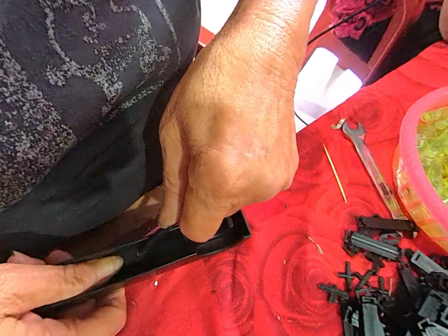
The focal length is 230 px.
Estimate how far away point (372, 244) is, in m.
0.19
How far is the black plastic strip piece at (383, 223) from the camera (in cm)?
20.0
